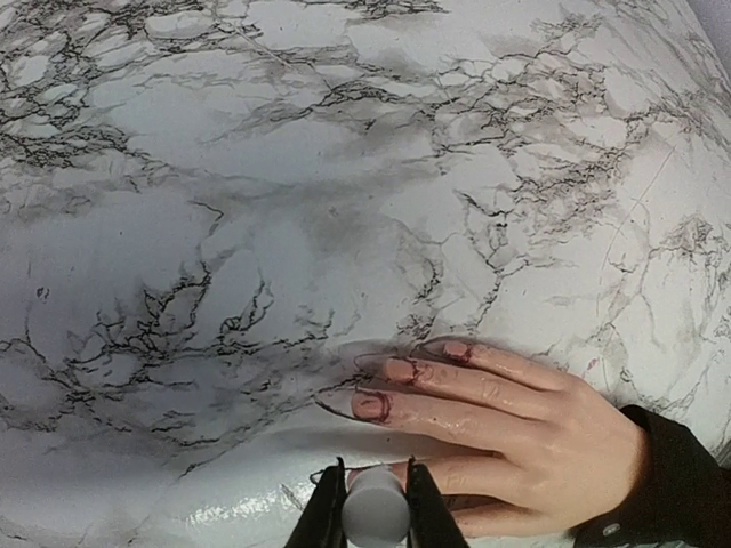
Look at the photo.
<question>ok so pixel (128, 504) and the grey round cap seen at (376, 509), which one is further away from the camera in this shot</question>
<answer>pixel (128, 504)</answer>
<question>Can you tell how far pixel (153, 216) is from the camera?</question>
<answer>148 mm</answer>
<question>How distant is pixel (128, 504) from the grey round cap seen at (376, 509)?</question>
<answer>135 mm</answer>
